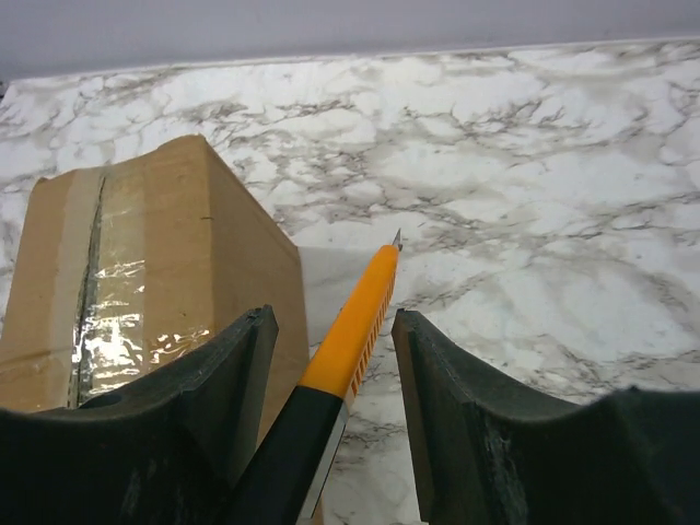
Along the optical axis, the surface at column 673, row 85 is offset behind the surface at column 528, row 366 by 0.06 m.
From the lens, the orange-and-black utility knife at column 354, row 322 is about 0.15 m away.
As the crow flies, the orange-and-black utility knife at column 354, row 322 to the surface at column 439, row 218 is 0.31 m.
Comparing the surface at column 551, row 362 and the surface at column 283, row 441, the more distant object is the surface at column 551, row 362.
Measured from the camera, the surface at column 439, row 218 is 0.44 m away.
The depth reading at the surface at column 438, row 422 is 0.09 m.
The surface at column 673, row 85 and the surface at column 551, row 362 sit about 0.32 m from each other.
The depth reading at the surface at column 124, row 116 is 0.60 m.
